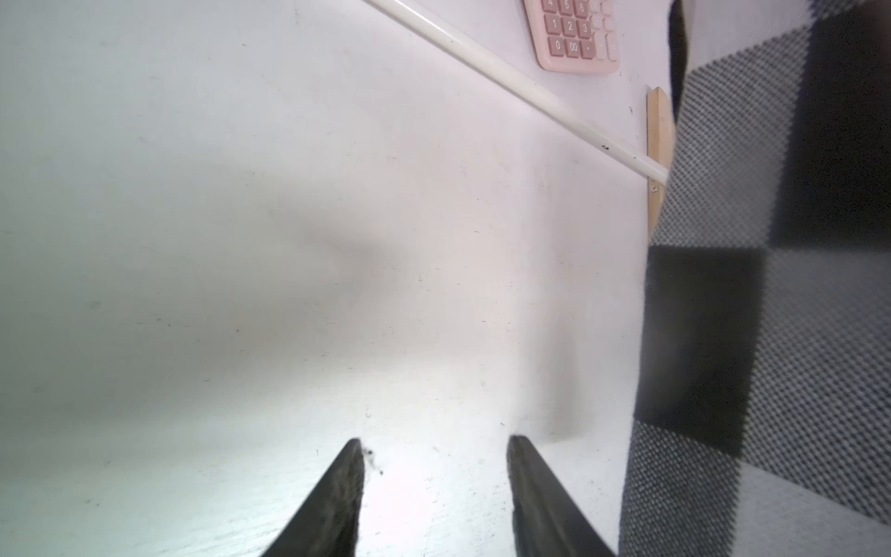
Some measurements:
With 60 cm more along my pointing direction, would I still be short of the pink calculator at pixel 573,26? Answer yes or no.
no
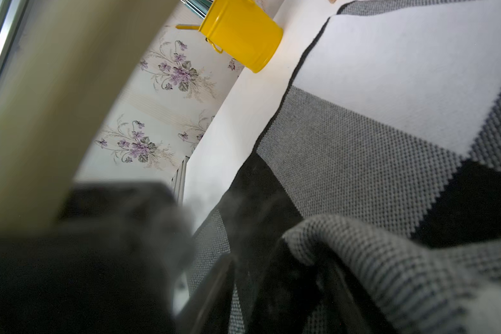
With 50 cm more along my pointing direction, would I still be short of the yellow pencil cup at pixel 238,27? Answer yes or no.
no
